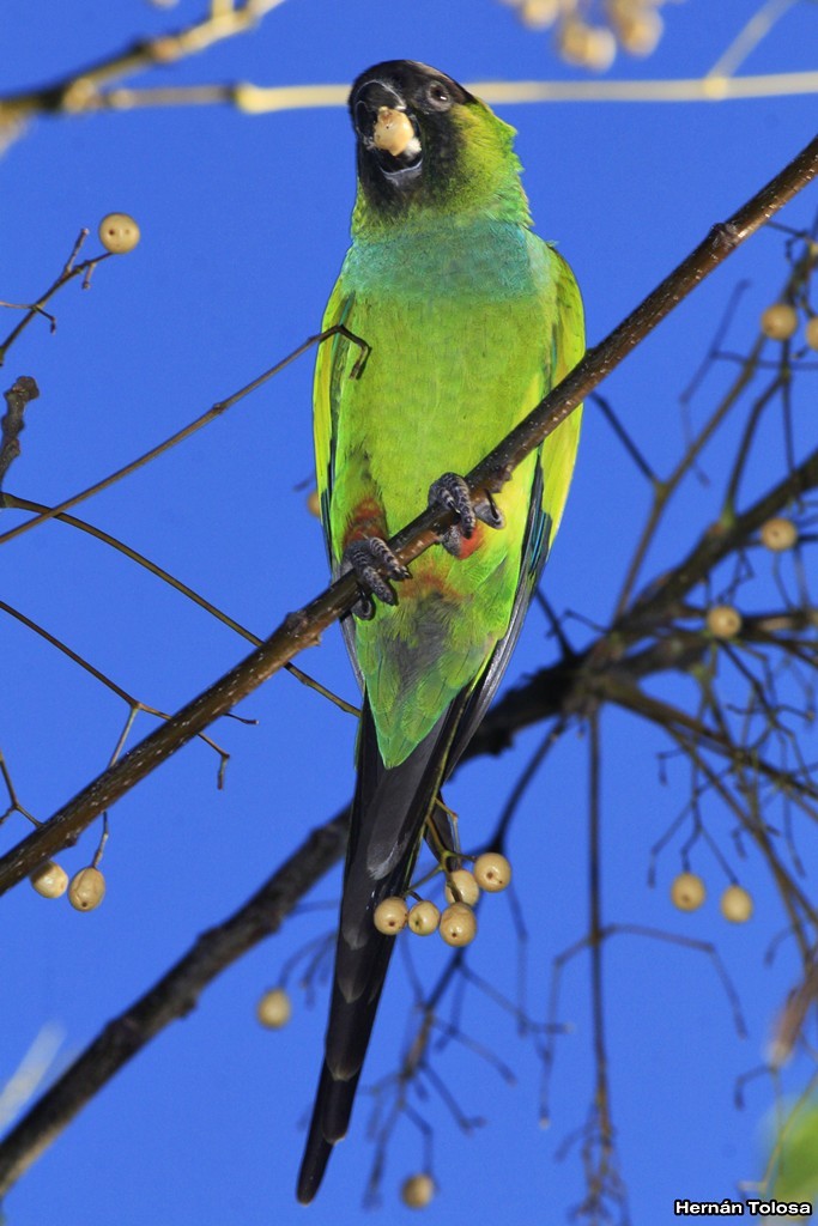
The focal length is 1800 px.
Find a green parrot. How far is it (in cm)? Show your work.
Position in the image: (401, 455)
Endpoints: (307, 1202), (461, 86)
Size in the image = √((461 − 307)² + (1202 − 86)²) = 1127 px
Physical size ≈ 30.0 cm
Depth = focal length × physical size / size in the image = 1800 × 30.0 / 1127 = 47.9 cm
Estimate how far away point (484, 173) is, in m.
0.507
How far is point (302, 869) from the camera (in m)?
0.500
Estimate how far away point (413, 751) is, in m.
0.470
